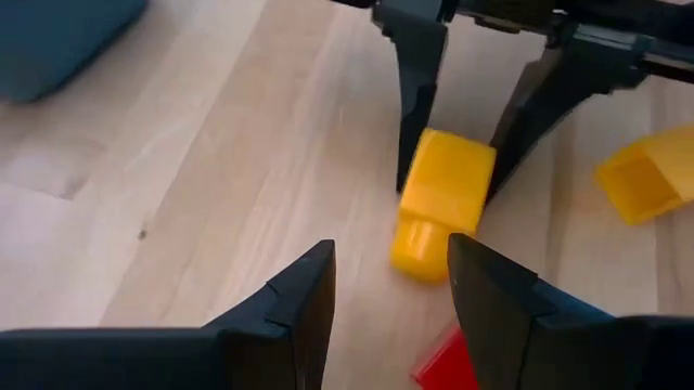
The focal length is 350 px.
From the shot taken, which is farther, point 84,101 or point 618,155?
point 84,101

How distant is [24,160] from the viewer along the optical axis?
190mm

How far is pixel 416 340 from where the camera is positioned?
0.147 m

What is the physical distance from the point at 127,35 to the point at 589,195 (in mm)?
286

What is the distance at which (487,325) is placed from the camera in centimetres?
7.8

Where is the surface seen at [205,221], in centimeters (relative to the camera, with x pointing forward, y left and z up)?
(17.2, 7.1, -1.1)

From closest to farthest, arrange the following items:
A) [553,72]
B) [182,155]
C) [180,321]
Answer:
[553,72], [180,321], [182,155]

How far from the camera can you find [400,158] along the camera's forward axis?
160mm

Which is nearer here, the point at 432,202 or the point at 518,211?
the point at 432,202

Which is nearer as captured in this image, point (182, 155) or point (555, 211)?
point (555, 211)

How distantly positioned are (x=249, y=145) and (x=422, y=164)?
97mm

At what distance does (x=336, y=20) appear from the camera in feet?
0.728

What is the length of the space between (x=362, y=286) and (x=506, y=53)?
0.160m

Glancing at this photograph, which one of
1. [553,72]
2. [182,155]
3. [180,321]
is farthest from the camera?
[182,155]

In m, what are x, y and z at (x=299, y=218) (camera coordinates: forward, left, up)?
(0.171, 0.024, -0.010)

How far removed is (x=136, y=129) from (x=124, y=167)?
2.4 cm

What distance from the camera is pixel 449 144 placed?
0.141 meters

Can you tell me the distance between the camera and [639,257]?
6.18 inches

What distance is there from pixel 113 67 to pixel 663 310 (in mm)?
314

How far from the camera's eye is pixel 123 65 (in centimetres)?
21.4

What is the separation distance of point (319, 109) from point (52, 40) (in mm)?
149

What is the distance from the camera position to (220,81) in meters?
0.206

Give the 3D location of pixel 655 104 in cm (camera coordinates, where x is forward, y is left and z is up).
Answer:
(18.8, -16.6, 5.1)
